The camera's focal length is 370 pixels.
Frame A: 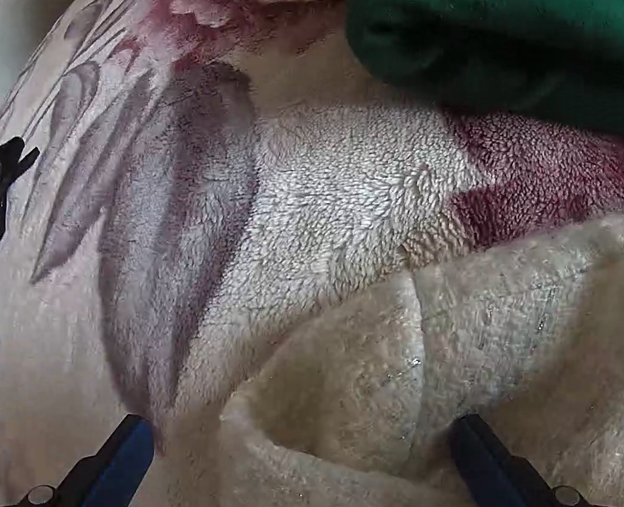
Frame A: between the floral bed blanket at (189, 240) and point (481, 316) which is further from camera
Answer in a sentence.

Comparing the floral bed blanket at (189, 240) with point (481, 316), the object at greater depth is the floral bed blanket at (189, 240).

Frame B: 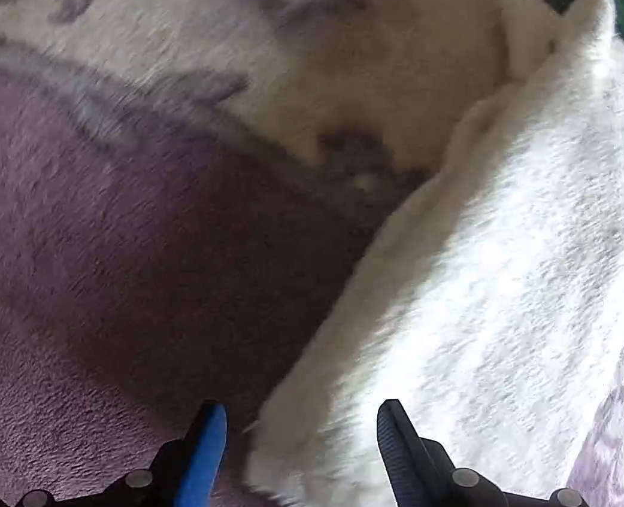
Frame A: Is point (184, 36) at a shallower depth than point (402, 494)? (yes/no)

no

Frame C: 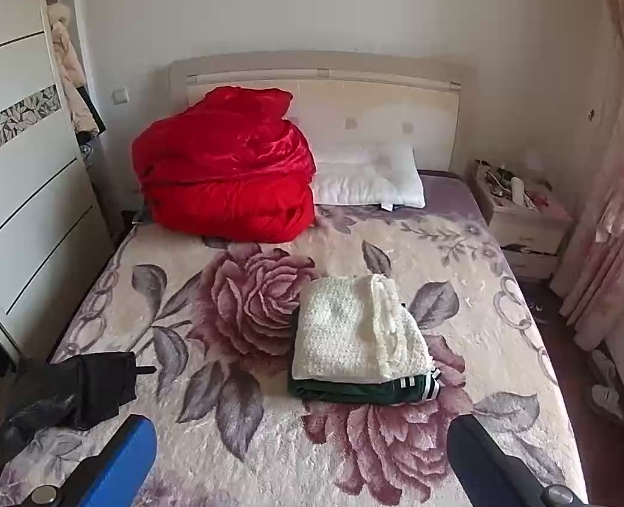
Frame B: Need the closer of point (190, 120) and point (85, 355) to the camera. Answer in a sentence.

Between point (190, 120) and point (85, 355), the one that comes first in depth is point (85, 355).

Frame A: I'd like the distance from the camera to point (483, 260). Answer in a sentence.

The camera depth at point (483, 260) is 12.3 centimeters.

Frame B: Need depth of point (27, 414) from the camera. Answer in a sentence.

The distance between the camera and point (27, 414) comes out to 12.0 centimeters.

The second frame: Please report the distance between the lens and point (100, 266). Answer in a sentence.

The distance between the camera and point (100, 266) comes out to 13.8 centimeters.

